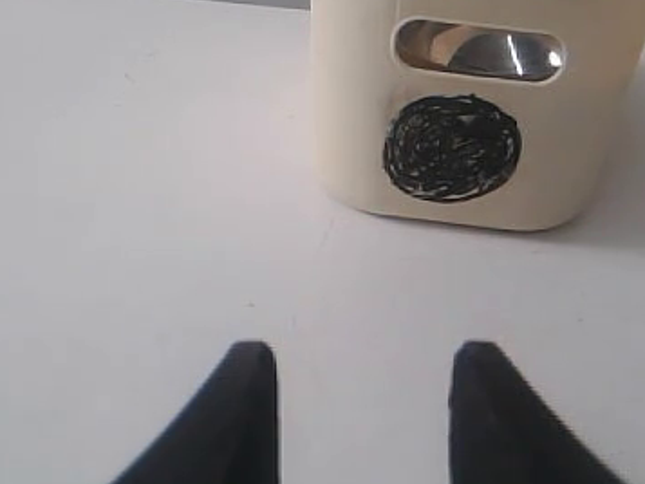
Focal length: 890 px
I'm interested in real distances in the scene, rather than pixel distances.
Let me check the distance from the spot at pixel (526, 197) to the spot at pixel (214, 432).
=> 37.8 centimeters
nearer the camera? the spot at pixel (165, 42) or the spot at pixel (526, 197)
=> the spot at pixel (526, 197)
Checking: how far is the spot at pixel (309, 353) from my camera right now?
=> 39.0 centimeters
